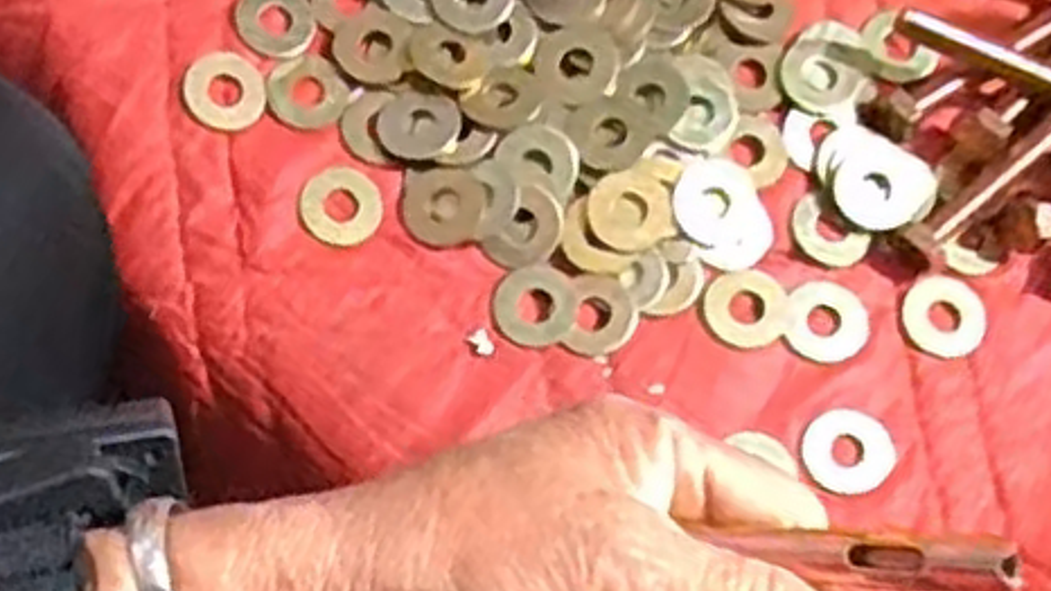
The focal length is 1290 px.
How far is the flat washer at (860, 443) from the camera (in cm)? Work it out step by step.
Edge pixels: (799, 451), (897, 451)
True size: about 2.8 cm
Apparent size = 897 - 799 = 98 px
Depth = focal length * true size / apparent size = 1290 * 2.8 / 98 = 36.9 cm
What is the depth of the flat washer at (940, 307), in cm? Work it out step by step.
Edge pixels: (899, 317), (986, 317)
True size: about 2.6 cm
Apparent size = 986 - 899 = 87 px
Depth = focal length * true size / apparent size = 1290 * 2.6 / 87 = 38.6 cm
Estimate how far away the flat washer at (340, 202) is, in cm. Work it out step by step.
Edge pixels: (297, 206), (384, 206)
True size: about 2.6 cm
Apparent size = 384 - 297 = 87 px
Depth = focal length * true size / apparent size = 1290 * 2.6 / 87 = 38.6 cm
